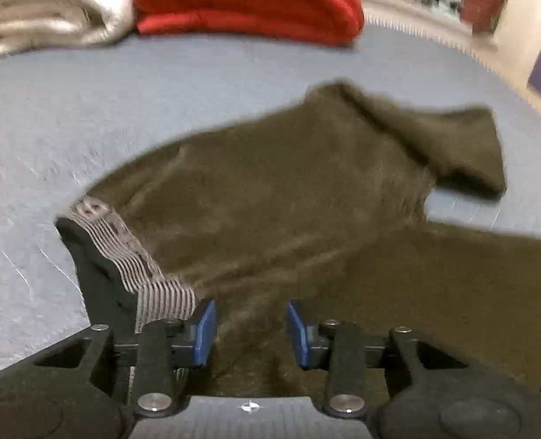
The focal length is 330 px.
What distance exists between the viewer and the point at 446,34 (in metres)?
1.22

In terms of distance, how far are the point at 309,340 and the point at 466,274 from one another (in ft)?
0.92

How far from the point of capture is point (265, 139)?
385 mm

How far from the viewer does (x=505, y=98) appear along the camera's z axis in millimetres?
860

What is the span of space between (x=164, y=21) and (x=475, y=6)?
147.9cm

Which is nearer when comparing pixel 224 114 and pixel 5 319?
pixel 5 319

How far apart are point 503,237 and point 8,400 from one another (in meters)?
0.46

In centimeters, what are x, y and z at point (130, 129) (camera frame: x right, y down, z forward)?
(-19.1, -12.5, 40.5)

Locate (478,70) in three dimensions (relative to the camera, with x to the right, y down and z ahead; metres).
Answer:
(0.870, -0.621, 1.042)

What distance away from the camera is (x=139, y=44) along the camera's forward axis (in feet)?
2.15

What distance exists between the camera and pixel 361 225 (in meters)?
0.32

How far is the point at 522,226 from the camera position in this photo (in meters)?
0.39

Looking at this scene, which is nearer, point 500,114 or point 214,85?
point 214,85

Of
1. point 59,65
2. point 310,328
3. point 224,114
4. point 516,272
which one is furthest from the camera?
point 59,65

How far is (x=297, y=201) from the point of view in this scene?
32.9 cm

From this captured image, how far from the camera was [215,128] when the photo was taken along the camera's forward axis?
39.3 centimetres

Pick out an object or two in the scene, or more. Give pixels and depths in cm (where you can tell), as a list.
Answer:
- pants (283, 207): 32.1 cm
- striped waistband (139, 260)

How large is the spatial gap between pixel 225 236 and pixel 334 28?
706mm
